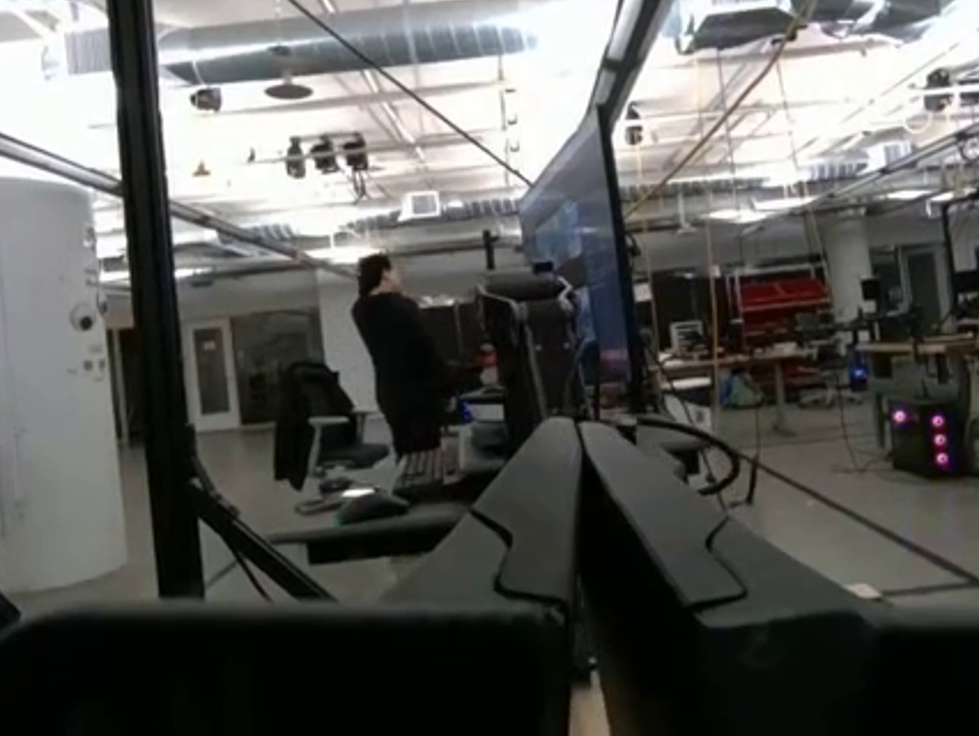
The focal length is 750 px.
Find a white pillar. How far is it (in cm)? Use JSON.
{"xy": [842, 231], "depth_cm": 540.1}
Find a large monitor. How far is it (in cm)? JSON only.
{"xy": [571, 219], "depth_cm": 135.5}
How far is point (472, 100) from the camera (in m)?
4.819
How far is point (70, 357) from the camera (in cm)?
367.5
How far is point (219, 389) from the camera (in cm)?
506.1
